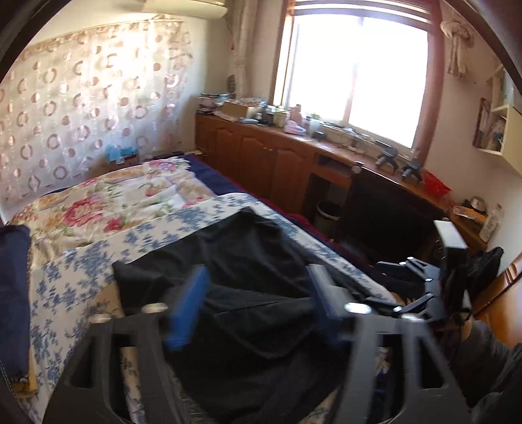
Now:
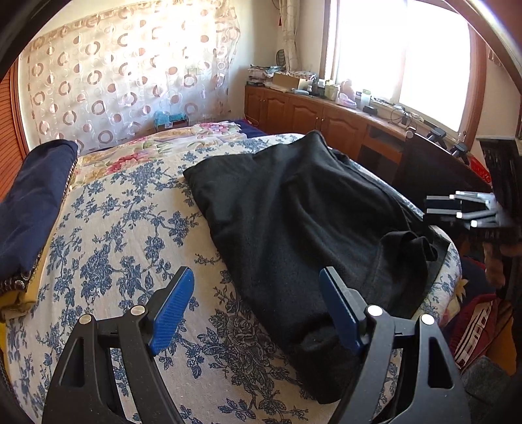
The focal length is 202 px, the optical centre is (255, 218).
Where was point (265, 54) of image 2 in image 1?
[216, 80]
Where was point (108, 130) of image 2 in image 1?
[63, 166]
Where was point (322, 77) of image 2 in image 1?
[271, 103]
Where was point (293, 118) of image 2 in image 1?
[241, 148]
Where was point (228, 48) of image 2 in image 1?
[179, 76]
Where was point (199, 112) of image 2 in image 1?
[149, 145]
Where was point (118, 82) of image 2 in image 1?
[72, 114]
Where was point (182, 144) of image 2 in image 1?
[132, 187]
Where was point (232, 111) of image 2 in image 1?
[182, 141]
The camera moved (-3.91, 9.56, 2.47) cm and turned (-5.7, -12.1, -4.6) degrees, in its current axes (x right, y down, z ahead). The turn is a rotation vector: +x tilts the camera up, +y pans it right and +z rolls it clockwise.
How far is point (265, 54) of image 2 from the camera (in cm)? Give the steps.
In image 1: (216, 80)
Lens distortion: too large to triangulate
Depth by eye ≈ 164.1 cm
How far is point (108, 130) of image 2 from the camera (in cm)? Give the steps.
In image 1: (63, 166)
Lens distortion: too large to triangulate
Depth by eye ≈ 136.3 cm
